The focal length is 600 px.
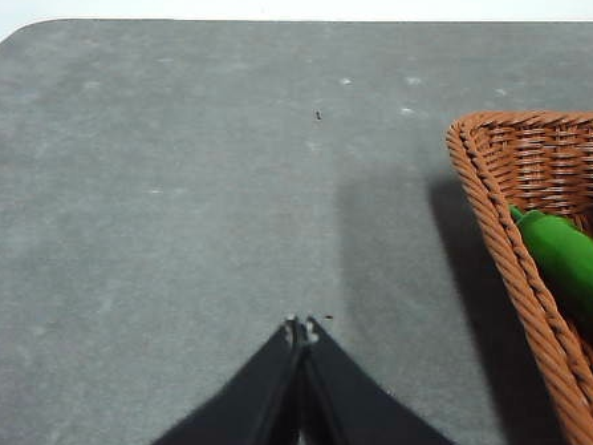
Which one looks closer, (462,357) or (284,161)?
(462,357)

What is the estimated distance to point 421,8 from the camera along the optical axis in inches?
28.77

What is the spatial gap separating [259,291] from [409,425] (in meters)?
0.242

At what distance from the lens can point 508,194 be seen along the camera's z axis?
36.3 cm

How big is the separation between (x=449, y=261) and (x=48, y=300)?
0.220 m

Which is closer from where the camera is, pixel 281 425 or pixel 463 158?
pixel 281 425

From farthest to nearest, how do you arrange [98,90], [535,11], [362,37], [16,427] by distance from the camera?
[535,11], [362,37], [98,90], [16,427]

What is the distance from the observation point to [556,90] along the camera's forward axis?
0.554 m

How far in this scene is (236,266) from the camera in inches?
13.44

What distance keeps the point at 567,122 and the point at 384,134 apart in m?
0.154

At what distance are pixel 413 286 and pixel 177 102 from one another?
297 mm

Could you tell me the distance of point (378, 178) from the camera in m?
0.423

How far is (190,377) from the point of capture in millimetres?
275

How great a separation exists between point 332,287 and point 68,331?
0.136 metres

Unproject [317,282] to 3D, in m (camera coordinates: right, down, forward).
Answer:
(0.012, 0.033, 0.331)

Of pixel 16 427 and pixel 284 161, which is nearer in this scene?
pixel 16 427

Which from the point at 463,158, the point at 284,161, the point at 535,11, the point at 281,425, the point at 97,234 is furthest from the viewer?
the point at 535,11

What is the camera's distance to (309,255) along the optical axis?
35.0 cm

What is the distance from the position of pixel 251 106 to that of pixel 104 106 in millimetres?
126

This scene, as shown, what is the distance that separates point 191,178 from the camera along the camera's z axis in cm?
42.1

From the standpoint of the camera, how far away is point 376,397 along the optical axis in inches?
3.69

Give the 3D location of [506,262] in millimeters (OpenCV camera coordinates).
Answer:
(86, 16, 247)

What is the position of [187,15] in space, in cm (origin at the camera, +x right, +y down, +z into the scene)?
(-13.2, -25.1, 73.0)
